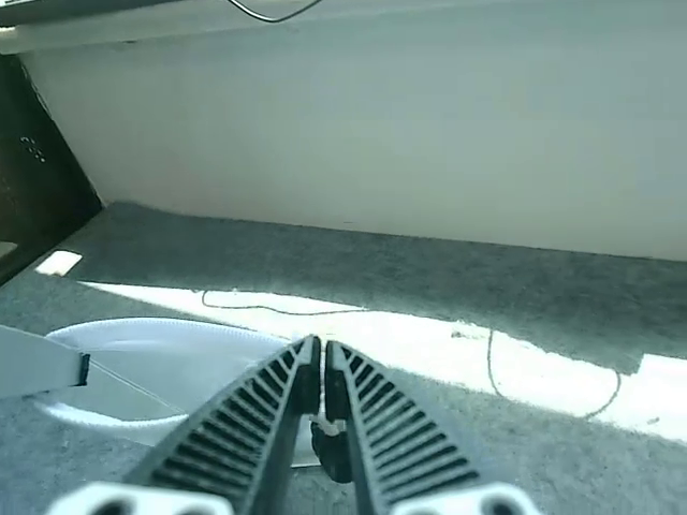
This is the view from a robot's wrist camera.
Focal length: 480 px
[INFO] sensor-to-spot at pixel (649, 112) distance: 0.379 m.
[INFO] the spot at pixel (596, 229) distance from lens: 0.461 m.
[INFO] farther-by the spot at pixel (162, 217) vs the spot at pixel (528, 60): 0.310 m.
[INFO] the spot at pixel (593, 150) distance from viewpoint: 0.415 m.
